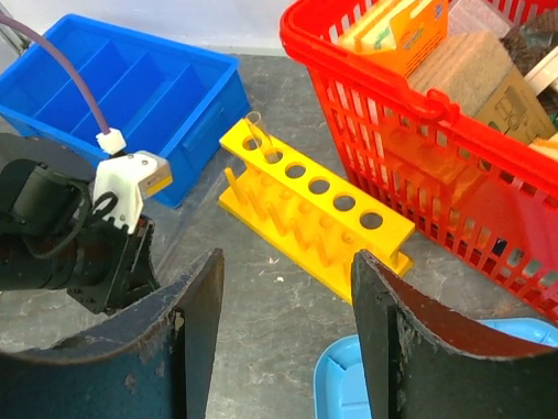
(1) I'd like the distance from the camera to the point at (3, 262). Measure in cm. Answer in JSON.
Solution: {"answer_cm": 31.0}
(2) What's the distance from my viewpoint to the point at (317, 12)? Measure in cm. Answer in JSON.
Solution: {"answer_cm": 34.1}
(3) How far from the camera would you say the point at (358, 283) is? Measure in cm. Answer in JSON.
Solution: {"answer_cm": 13.7}
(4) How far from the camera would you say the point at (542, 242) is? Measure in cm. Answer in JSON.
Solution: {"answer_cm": 30.3}
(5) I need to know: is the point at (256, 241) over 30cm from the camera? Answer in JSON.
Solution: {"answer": true}
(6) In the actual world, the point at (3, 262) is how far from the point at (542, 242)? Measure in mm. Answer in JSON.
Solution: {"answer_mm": 385}
